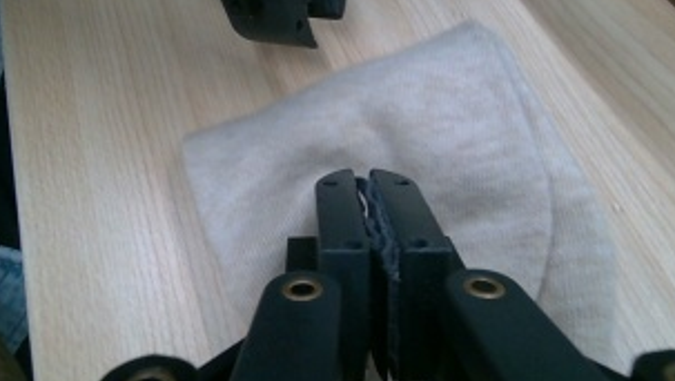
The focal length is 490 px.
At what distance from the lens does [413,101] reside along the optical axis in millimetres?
146

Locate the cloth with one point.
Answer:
[451,119]

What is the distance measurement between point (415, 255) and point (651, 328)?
0.304ft

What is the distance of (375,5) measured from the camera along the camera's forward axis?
0.559ft

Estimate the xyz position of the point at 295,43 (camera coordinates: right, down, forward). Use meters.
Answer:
(-0.012, -0.042, 0.138)

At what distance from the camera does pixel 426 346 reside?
0.07m

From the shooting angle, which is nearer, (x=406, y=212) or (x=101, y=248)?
(x=406, y=212)

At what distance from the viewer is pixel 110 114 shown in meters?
0.15

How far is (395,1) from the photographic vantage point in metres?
0.17

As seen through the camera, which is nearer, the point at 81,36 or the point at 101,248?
the point at 101,248

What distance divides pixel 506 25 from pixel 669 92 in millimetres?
54

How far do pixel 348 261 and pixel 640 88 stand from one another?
0.14 m

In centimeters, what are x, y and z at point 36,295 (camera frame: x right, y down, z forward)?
(-8.1, 2.8, 12.8)

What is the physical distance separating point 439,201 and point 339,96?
0.04 metres

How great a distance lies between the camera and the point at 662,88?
0.15 m

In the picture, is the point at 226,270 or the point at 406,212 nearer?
the point at 406,212

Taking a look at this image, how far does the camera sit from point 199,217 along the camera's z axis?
13.7cm

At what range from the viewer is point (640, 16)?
0.544ft
